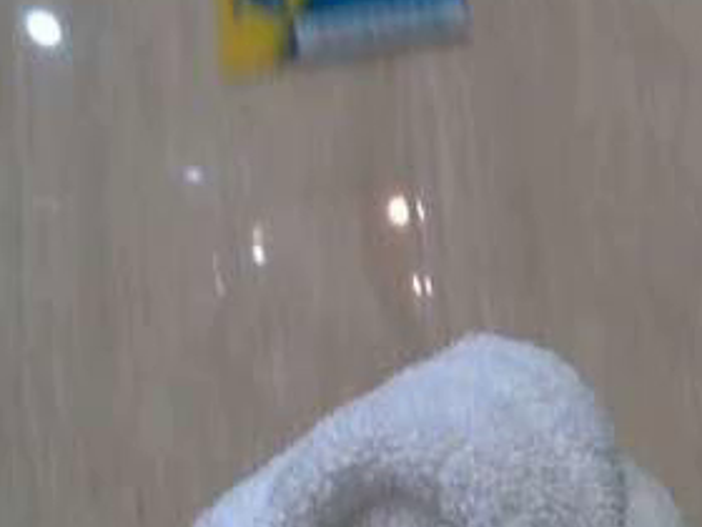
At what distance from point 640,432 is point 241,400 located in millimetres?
175

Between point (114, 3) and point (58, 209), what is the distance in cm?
7.8

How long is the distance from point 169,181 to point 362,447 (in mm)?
250

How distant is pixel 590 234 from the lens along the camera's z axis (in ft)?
1.154

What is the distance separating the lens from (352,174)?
378mm

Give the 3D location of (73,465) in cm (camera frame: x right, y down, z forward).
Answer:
(-12.0, 6.7, 38.0)

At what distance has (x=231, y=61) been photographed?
1.306ft

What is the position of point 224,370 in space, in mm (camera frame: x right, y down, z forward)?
(-54, 36, 374)

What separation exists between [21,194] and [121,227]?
1.97 inches

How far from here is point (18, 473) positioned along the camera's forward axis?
1.262 feet

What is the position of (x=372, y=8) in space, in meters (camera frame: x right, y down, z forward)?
(0.011, -0.090, 0.389)

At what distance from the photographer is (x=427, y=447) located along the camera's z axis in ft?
0.525

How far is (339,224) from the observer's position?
0.375 metres

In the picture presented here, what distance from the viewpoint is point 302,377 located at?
14.44 inches

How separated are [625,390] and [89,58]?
27.5 centimetres

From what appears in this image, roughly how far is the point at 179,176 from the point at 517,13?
0.546 feet

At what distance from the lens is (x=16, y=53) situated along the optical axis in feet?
1.374

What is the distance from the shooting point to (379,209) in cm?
37.3
